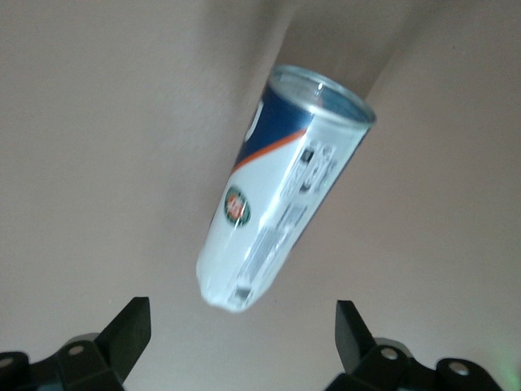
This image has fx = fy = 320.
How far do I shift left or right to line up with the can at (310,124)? 3.7 centimetres right
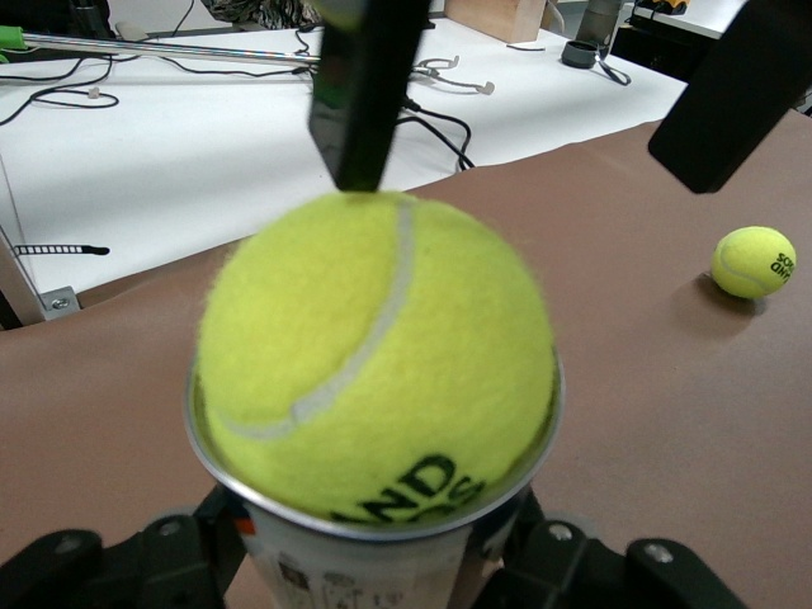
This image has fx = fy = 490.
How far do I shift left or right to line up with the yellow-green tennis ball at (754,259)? 31.7 centimetres right
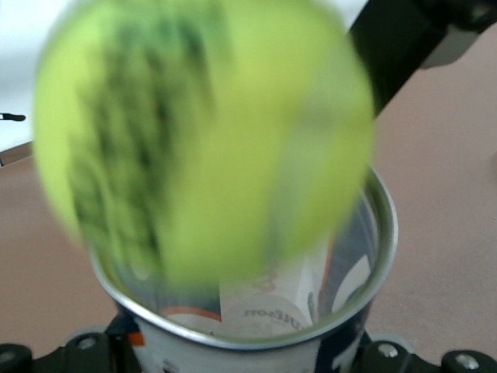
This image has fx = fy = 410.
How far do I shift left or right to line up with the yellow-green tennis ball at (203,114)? 0.2 centimetres left
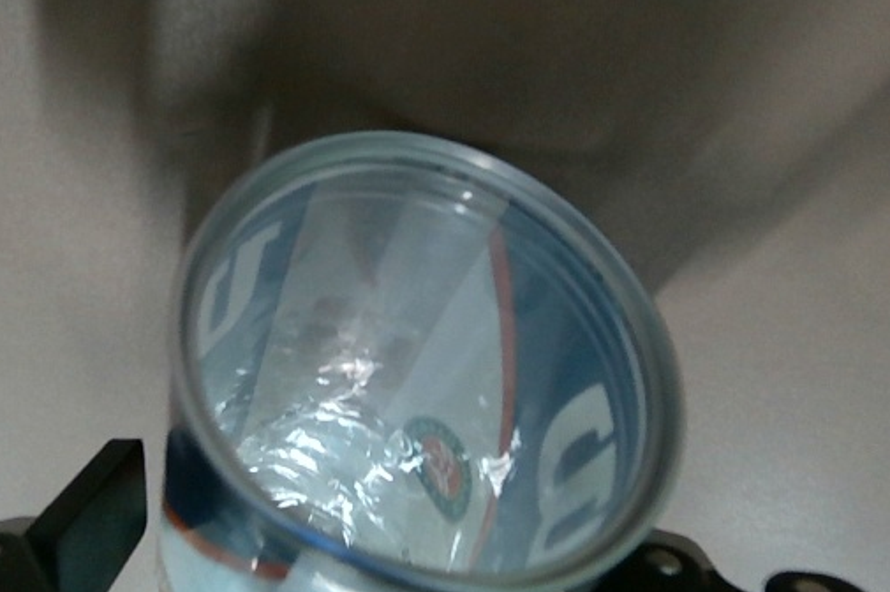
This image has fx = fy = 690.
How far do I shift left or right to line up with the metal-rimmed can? 1.9 centimetres right
